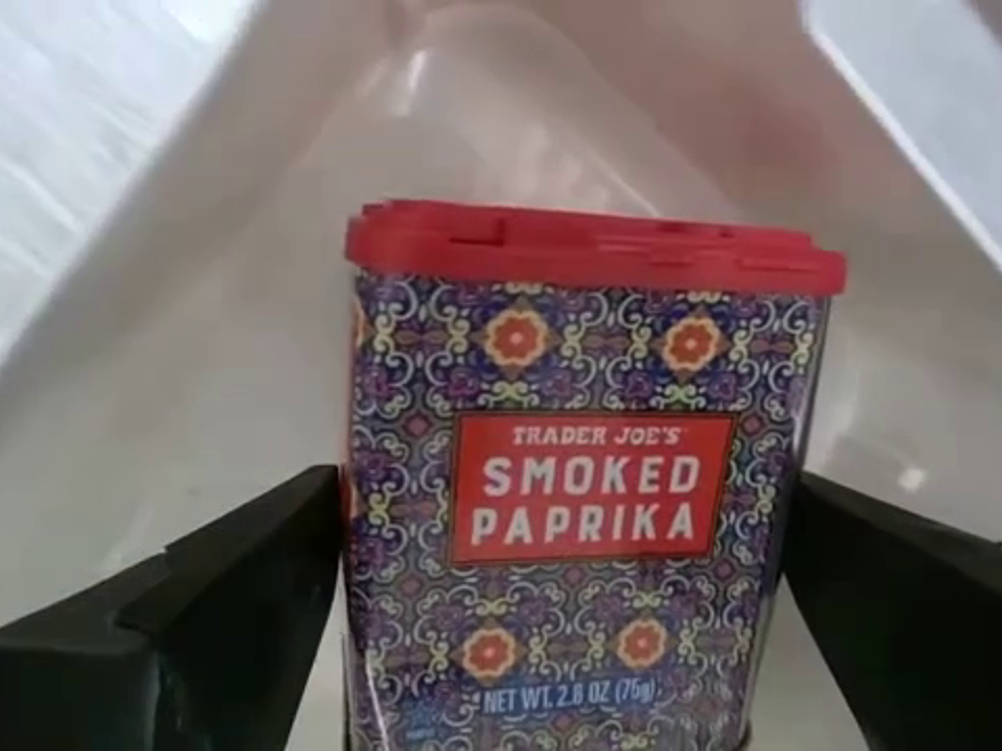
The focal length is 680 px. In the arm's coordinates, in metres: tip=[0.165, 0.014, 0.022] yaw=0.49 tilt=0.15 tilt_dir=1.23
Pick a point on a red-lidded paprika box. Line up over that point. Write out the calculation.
Red-lidded paprika box: at (583, 480)
Spot straight below the gripper: (562, 496)
Error right in the image ≈ -0.001 m
Error up in the image ≈ 0.011 m
Image right, in the arm's axes = (cos(yaw), sin(yaw)) = (cos(0.49), sin(0.49)) = (0.882, 0.471)
Image up, in the arm's axes = (-sin(yaw), cos(yaw)) = (-0.471, 0.882)
Move = error right * image right + error up * image up = -0.001 * (0.882, 0.471) + 0.011 * (-0.471, 0.882) = (-0.006, 0.009) m
New position = tip + move = (0.165, 0.014) + (-0.006, 0.009) = (0.159, 0.023) m
Length of the move = sqrt((-0.006)^2 + 0.009^2) = 0.011 m
Lined up before moving (within 0.02 m)? 0.011 < 0.02, so yes
